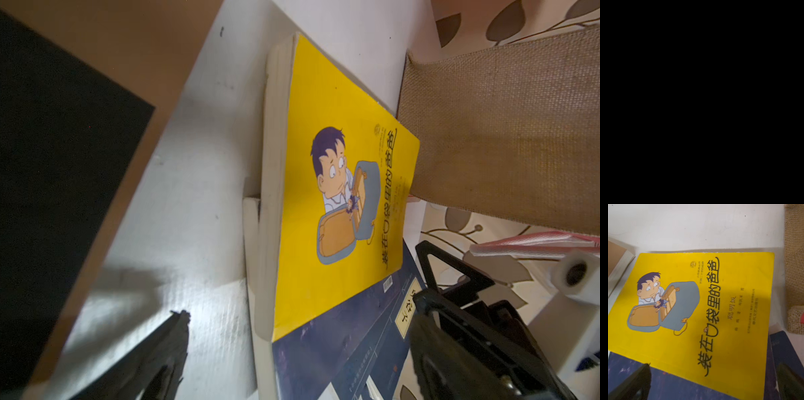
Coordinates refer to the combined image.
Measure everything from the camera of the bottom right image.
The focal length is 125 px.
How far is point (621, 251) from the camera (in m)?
0.24
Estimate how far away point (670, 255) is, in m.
0.20
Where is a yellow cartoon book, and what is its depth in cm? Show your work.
Position in the image: (703, 310)
Edges: (679, 376), (688, 253)
Apparent span = sqrt((688 - 679)^2 + (376 - 253)^2) = 123 px
True span ≈ 15.2 cm
Distance = focal length * true span / apparent span = 125 * 15.2 / 123 = 15.4 cm
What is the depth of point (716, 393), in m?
0.13
